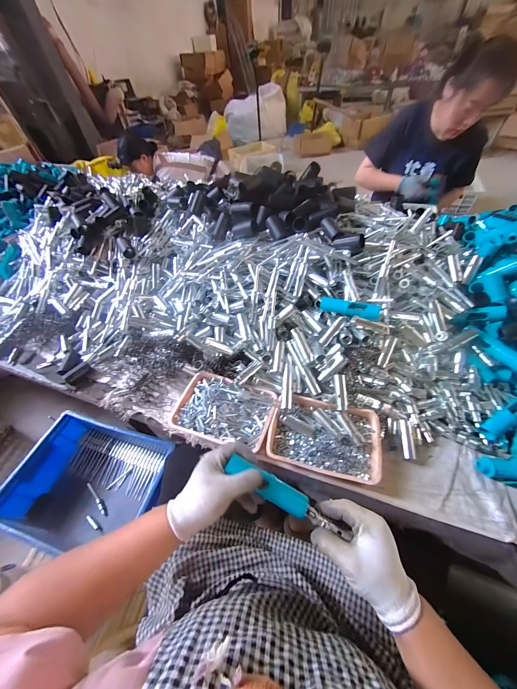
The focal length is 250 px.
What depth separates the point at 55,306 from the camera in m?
0.715

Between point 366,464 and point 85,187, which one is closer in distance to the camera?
point 366,464

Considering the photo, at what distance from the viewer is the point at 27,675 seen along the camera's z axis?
0.583 ft

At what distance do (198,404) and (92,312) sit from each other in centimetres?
46.7

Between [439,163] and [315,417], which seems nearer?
[315,417]

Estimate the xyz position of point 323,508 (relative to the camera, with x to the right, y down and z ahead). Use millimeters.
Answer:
(89, 227, 339)

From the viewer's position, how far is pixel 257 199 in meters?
0.616

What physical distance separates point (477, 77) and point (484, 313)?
967 mm

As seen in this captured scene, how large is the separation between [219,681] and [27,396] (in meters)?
1.736

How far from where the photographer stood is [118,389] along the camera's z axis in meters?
0.601

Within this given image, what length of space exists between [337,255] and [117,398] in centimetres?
60.7

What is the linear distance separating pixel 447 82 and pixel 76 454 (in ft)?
6.199

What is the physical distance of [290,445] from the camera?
0.484 m

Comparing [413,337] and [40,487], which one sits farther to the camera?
[40,487]

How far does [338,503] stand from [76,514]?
2.555ft

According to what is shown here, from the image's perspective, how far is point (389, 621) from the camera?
0.277 m

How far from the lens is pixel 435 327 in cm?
52.6

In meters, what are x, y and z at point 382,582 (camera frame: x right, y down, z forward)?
(0.143, 0.274, 0.282)

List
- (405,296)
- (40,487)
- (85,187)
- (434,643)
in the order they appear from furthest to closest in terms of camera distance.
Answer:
1. (85,187)
2. (40,487)
3. (405,296)
4. (434,643)

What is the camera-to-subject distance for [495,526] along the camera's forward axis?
39.3 centimetres

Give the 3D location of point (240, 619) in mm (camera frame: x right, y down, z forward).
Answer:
(-19, 286, 255)

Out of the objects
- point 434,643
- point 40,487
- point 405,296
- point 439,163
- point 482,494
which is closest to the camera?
point 434,643

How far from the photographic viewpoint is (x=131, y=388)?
1.942 ft
